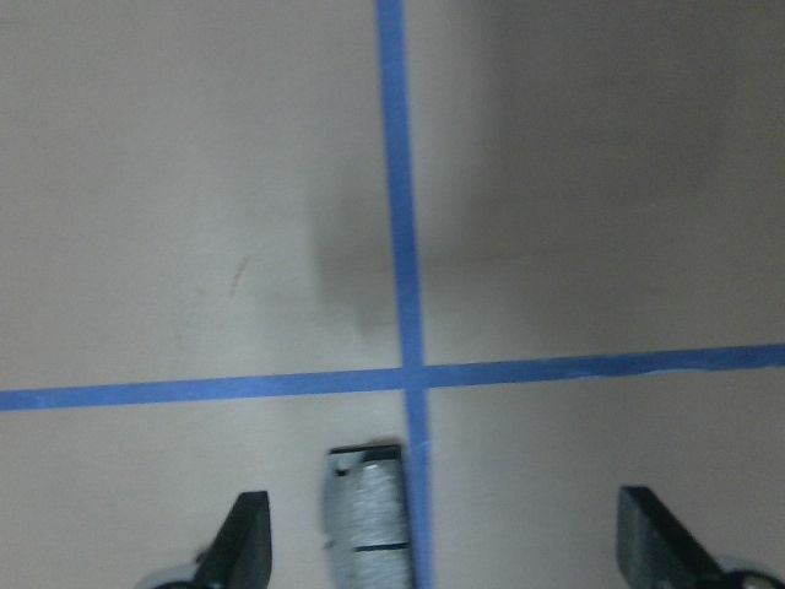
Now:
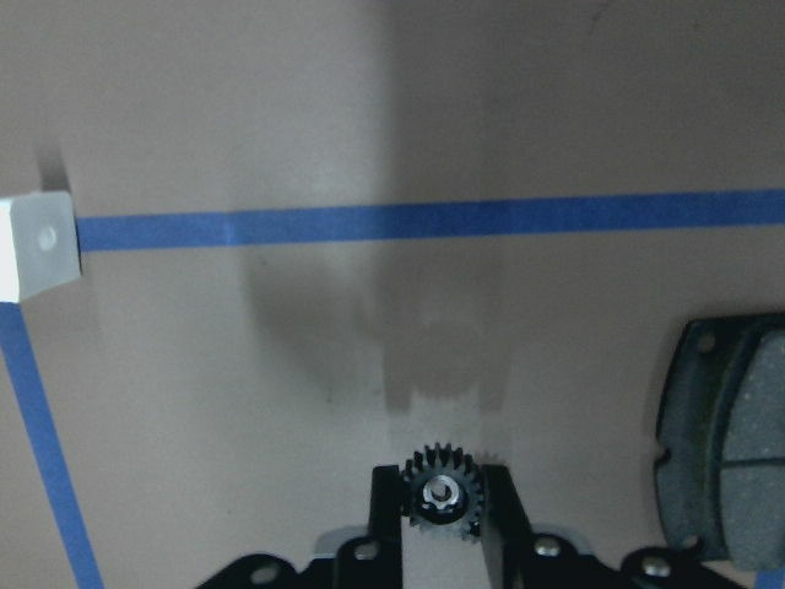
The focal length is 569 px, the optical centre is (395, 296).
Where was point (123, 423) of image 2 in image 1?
out of view
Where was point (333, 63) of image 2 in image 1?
[87, 299]
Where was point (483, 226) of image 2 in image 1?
[189, 392]
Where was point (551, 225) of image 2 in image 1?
[230, 391]
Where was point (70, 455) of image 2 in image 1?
out of view
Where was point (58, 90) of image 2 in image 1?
out of view
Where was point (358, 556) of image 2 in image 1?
on the gripper
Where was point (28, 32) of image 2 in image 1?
out of view
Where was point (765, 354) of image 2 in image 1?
[368, 476]
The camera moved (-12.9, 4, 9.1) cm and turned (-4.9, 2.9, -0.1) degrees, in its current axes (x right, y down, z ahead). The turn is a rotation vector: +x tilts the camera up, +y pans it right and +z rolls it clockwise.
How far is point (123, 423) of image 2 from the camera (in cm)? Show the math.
Match in image 1: out of view, so can't triangulate
Depth ≈ 18.3 cm
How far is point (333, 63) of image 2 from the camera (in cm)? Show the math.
Match in image 1: (87, 299)
Lens distortion: small
Without the rotation = (87, 299) rotated by (4.9, -2.9, 0.1) degrees = (48, 249)
Parallax in x = 48 - 333 = -285 px
Pixels from centre = 48 - 395 = -347 px
Depth = (focal length * move right - pixels from centre * move ahead) / parallax = (569 * (-12.9) - (-347) * 9.1) / (-285) = (-7340.1 - (-3157.7)) / (-285) = -4182.4 / (-285) = 14.7 cm
